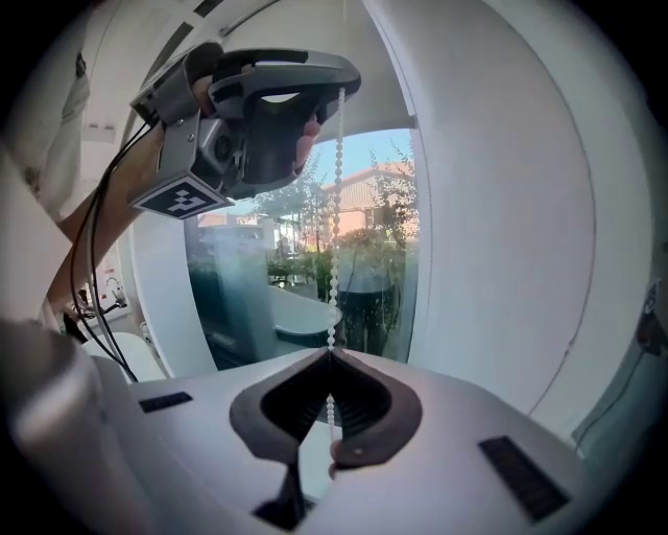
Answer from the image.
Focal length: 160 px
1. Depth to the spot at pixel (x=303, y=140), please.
Around 10.0 centimeters.
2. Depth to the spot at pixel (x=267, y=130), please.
Around 8.9 centimeters.
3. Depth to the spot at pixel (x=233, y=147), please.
Around 8.3 centimeters.
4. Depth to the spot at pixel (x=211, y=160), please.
Around 7.0 centimeters.
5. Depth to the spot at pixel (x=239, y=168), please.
Around 9.3 centimeters.
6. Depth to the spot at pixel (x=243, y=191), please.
Around 11.1 centimeters.
